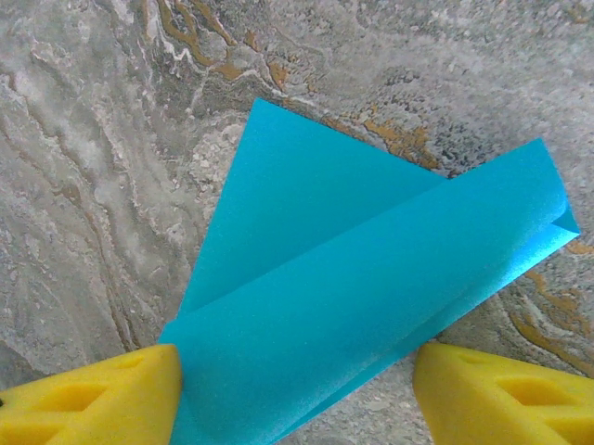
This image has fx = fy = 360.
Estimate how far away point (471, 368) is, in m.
0.074
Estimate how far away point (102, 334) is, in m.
0.138
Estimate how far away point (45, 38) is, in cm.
12.8
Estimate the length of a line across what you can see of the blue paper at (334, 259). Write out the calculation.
Real size ~ 7.2 cm
Opposite edges: (246, 128), (400, 357)
Apparent size = sqrt((400 - 246)**2 + (357 - 128)**2) = 276 px
